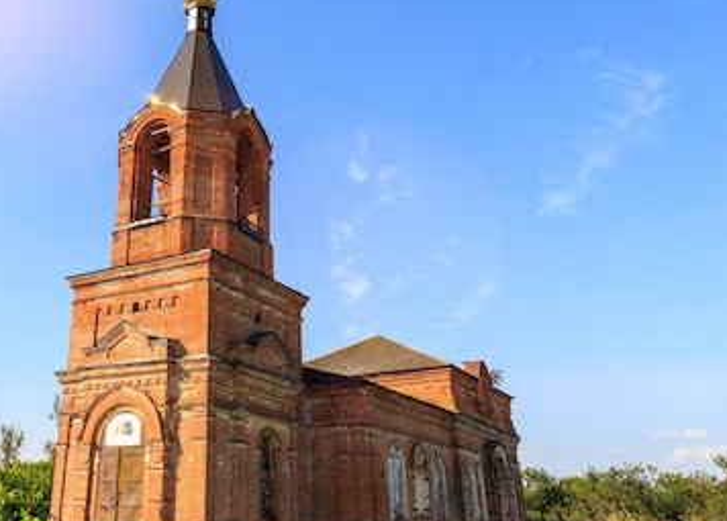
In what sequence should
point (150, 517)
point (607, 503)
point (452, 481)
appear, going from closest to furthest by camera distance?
point (150, 517) → point (452, 481) → point (607, 503)

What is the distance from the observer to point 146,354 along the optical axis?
1844cm

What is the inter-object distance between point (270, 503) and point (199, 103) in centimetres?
1084

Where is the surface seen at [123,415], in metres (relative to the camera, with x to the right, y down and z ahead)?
(-5.83, 3.75, 18.41)

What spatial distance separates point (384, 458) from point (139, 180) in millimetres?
10970

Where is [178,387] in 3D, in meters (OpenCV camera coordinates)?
(-4.41, 3.00, 18.08)

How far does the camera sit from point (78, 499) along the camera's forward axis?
1796 cm

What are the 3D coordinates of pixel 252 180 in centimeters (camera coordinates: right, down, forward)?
(-329, -234, 2208)

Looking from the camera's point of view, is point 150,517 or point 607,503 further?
point 607,503

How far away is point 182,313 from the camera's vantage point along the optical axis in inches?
731

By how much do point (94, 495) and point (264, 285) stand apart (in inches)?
262

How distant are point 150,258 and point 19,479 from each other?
26.5 feet

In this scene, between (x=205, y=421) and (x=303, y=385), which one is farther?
(x=303, y=385)

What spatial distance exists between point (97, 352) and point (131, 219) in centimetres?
367

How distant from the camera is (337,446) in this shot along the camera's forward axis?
2222cm

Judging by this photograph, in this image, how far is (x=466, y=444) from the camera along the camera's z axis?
2968 centimetres

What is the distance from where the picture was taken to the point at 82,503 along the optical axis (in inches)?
704

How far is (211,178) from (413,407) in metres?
10.7

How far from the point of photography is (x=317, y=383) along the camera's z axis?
22.7 metres

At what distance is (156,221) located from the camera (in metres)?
19.9

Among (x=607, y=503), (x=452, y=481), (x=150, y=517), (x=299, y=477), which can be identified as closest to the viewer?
(x=150, y=517)

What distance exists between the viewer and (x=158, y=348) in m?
18.3

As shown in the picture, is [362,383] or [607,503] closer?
[362,383]
